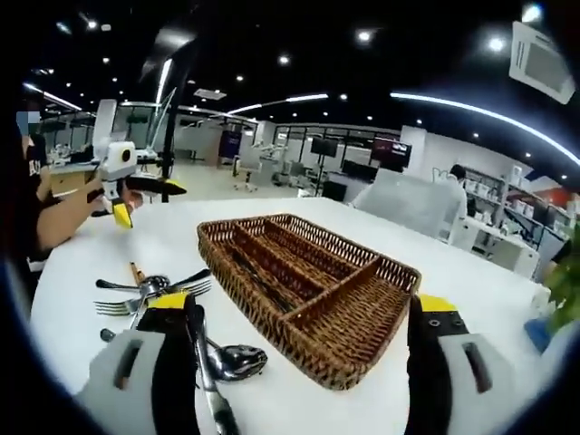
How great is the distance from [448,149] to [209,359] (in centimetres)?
510.4

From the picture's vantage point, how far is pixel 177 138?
438.4cm

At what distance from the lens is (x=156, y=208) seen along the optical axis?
47.2 centimetres

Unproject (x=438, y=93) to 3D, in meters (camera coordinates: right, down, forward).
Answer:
(2.462, -2.096, 2.270)

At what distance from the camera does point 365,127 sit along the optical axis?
4.77 meters

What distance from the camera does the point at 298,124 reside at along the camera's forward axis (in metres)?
5.50

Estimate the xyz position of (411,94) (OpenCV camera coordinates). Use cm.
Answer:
(211.7, -220.9, 268.9)

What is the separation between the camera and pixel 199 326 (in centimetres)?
16.7

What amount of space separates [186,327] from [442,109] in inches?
183.53

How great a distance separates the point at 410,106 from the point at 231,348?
477.6 centimetres

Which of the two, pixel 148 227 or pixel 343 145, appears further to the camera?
pixel 343 145

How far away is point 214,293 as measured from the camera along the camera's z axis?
24.1 centimetres

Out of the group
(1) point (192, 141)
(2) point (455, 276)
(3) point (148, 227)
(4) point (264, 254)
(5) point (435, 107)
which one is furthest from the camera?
(1) point (192, 141)

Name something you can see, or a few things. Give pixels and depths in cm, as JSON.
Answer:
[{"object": "utensils", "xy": [155, 285], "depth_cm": 20.0}, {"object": "tray", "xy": [308, 281], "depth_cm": 24.8}]

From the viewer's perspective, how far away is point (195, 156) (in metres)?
4.86

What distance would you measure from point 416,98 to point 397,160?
1585 mm

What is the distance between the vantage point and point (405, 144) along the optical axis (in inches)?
96.76

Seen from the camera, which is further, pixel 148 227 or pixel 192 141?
pixel 192 141
